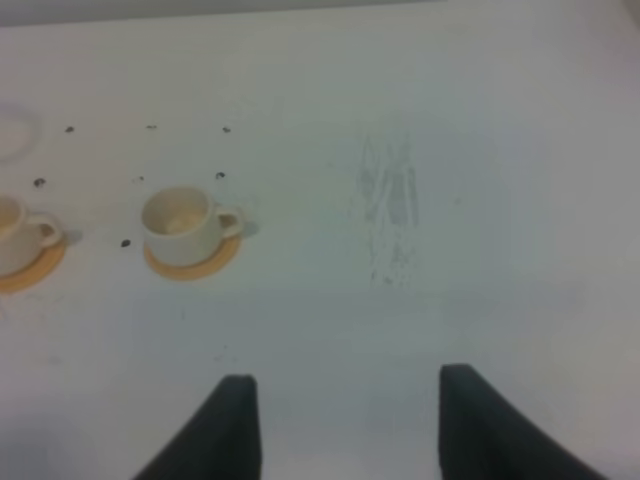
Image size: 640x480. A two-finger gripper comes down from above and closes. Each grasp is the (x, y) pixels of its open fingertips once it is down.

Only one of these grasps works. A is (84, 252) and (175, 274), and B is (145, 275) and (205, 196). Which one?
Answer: B

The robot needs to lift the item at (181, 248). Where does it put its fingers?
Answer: [[137, 256], [254, 216]]

